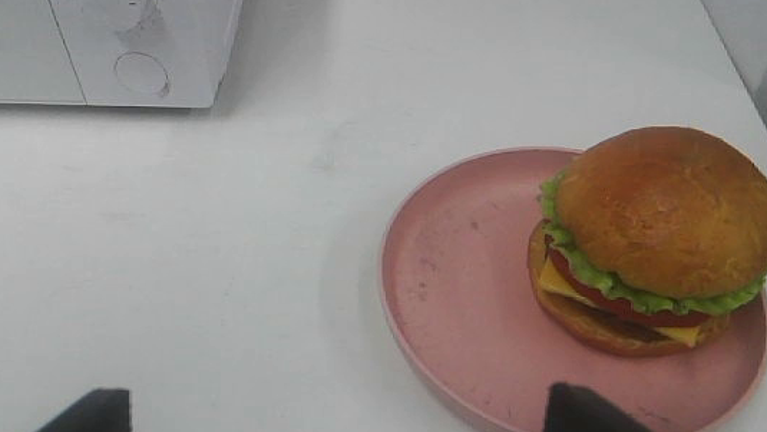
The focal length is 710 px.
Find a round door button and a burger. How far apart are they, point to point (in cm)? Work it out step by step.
Round door button: at (139, 72), depth ≈ 49.7 cm
Burger: at (655, 237), depth ≈ 33.9 cm
Difference in the image plane ≈ 30.9 cm
Depth difference = 49.7 − 33.9 = 15.8 cm
Distance = √(difference in the image plane² + depth difference²) = √(30.9² + 15.8²) = 34.7 cm
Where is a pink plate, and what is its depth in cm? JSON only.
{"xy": [468, 322], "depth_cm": 41.1}
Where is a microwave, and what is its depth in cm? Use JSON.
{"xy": [63, 20], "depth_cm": 46.9}
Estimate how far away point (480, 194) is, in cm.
46.4
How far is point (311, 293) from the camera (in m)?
0.43
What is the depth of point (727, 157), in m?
0.35
